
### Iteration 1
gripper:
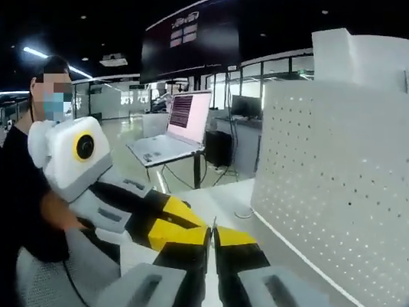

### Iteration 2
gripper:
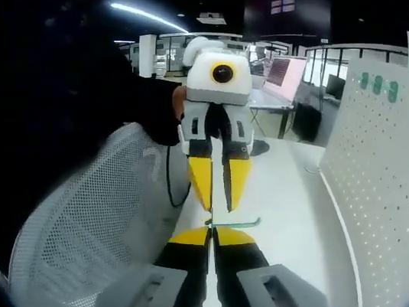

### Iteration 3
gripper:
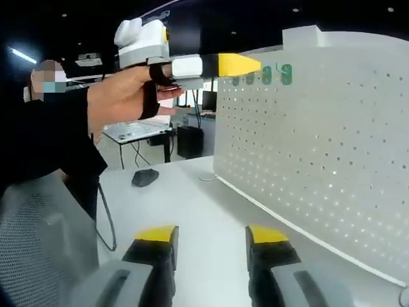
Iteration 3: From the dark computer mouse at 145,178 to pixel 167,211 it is 0.16 m.
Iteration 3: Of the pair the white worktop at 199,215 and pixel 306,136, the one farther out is the white worktop at 199,215.
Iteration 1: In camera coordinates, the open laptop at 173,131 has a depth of 0.84 m.
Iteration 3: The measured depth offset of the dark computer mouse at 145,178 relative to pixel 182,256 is 0.24 m.
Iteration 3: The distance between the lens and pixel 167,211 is 0.36 m.
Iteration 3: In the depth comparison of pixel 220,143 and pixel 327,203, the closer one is pixel 327,203.
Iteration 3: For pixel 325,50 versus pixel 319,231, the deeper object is pixel 319,231.
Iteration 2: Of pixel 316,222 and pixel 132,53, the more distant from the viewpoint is pixel 132,53.
